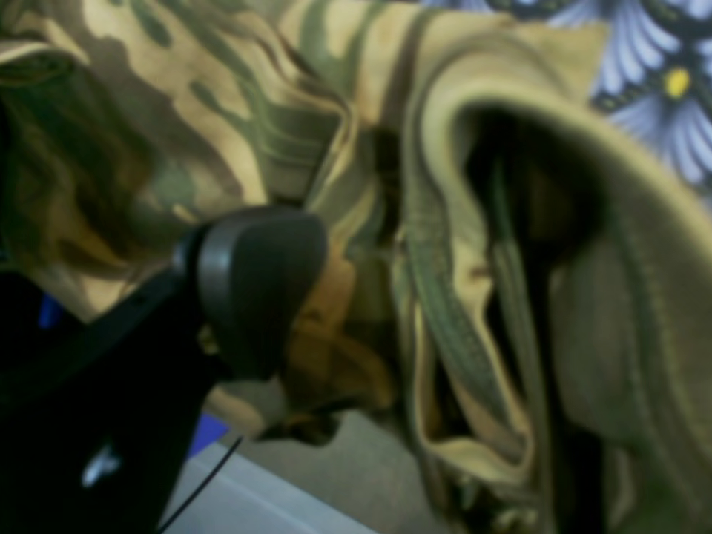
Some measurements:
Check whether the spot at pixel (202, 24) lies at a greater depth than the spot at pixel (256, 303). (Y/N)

Y

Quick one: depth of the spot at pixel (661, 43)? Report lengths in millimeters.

roughly 87 millimetres

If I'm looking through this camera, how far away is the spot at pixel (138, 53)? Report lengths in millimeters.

roughly 126 millimetres

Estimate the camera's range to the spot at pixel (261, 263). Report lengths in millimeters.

roughly 81 millimetres

